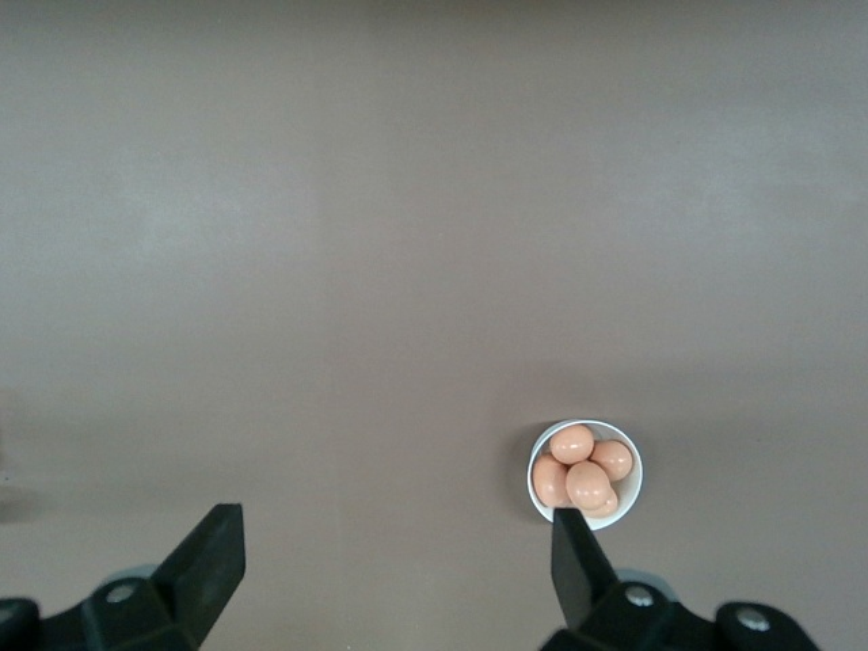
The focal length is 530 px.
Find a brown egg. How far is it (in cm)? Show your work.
Pixel: (571, 446)
Opposite edges: (551, 452), (593, 437)
Size in the image = √((593 - 551)² + (452 - 437)²) = 45 px
True size ≈ 4.6 cm
Distance = focal length · true size / size in the image = 530 · 4.6 / 45 = 54.2 cm
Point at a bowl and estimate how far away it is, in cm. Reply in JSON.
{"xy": [628, 488], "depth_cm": 54.2}
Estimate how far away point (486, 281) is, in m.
0.556
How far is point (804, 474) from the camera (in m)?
0.581
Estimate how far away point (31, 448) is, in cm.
57.4
